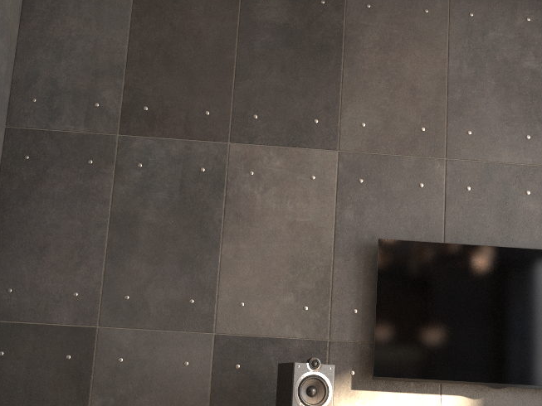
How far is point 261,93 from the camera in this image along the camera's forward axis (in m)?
4.03

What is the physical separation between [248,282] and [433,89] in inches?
58.0

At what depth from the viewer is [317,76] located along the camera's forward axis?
4.06 meters

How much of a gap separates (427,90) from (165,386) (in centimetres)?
211

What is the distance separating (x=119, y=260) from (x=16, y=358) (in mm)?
693

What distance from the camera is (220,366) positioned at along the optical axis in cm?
366

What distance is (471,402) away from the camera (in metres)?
3.62

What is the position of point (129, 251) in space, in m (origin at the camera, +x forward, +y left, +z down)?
(3.81, 0.73, 0.25)

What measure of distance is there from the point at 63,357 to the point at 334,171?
168 cm

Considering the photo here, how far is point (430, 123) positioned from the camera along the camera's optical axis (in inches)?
157

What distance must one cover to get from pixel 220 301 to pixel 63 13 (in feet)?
5.88

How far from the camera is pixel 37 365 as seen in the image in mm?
3661

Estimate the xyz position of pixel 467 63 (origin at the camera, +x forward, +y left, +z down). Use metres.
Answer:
(4.09, -1.10, -0.78)

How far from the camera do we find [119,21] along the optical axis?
13.6 feet

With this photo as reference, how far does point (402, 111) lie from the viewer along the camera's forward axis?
4.02 metres

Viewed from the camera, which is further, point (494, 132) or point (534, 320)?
point (494, 132)

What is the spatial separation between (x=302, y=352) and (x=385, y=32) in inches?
72.0

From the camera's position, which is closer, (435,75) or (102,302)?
(102,302)

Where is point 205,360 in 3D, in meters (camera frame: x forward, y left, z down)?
(3.67, 0.33, 0.80)

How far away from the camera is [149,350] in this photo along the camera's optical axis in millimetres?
3682
